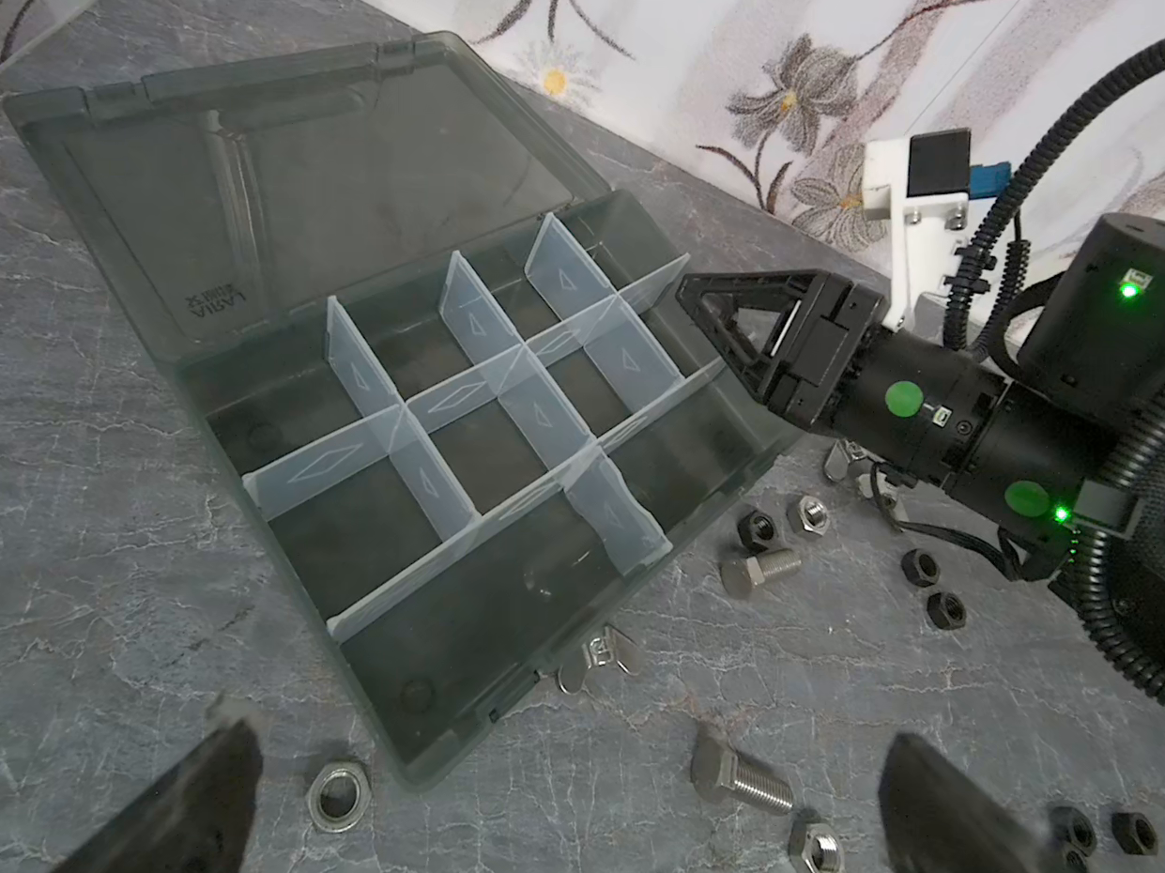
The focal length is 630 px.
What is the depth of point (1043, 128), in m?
0.504
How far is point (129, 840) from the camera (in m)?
0.069
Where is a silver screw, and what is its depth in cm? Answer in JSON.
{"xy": [723, 773], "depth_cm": 29.9}
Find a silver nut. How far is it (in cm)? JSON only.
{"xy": [817, 848], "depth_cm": 32.0}
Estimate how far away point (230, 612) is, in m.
0.279
